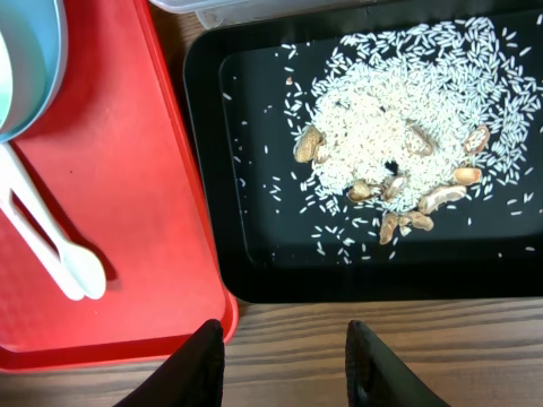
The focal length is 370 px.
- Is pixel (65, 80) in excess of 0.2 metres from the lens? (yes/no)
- Yes
